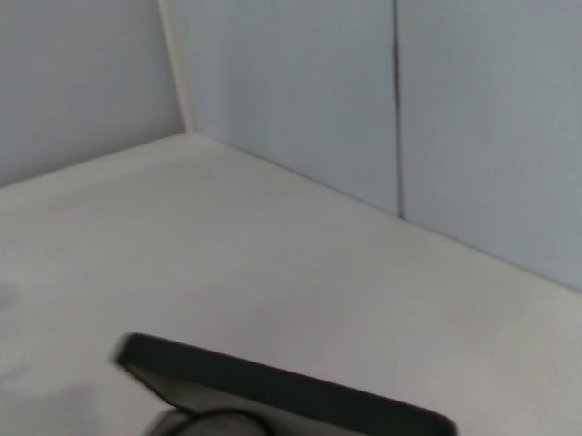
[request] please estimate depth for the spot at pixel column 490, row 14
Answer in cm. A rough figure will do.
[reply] Somewhere near 42 centimetres.
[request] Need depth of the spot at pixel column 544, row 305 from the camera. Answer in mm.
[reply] I'd estimate 481 millimetres.
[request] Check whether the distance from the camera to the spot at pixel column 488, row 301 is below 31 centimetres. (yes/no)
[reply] no
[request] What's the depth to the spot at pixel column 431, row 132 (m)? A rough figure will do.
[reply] Roughly 0.53 metres from the viewpoint.
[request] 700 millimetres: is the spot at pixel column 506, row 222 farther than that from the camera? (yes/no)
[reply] no
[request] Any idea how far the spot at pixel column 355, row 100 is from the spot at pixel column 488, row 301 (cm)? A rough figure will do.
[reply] approx 25 centimetres
